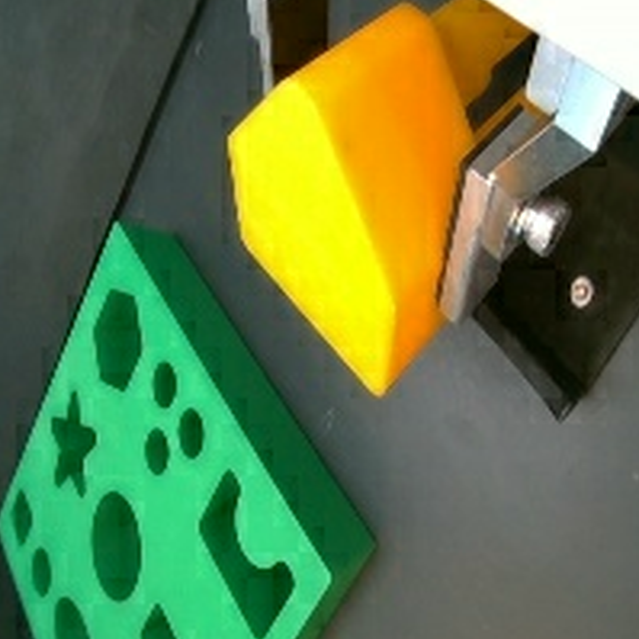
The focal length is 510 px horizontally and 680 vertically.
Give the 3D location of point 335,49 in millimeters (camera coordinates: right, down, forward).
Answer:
(4, -52, 126)

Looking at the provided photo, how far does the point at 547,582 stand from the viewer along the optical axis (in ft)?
0.785

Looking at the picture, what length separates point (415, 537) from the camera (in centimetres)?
27.6

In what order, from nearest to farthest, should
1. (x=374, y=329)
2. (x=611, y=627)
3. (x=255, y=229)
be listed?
(x=374, y=329), (x=255, y=229), (x=611, y=627)

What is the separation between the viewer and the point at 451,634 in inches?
10.43

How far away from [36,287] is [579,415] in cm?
41.7

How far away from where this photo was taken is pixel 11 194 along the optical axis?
402mm

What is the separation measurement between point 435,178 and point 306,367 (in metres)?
0.199

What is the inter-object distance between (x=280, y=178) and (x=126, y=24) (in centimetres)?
29.8

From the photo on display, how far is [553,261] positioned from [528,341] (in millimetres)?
46

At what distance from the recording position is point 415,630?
0.275m

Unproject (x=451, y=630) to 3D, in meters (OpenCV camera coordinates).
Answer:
(0.070, 0.123, 0.265)

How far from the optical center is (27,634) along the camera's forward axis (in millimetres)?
454

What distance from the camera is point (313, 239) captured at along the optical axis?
0.138 meters

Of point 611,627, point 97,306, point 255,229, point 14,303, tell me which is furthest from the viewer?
point 14,303

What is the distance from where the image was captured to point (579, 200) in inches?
8.98

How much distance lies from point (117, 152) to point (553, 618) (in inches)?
14.93

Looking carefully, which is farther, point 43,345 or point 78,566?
point 43,345

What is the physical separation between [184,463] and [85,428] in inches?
5.18

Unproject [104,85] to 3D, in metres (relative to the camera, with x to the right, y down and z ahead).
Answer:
(-0.163, -0.134, 0.382)

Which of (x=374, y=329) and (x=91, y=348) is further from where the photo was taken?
(x=91, y=348)

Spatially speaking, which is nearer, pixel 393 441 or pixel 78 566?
pixel 393 441

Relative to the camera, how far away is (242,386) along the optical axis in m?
0.310
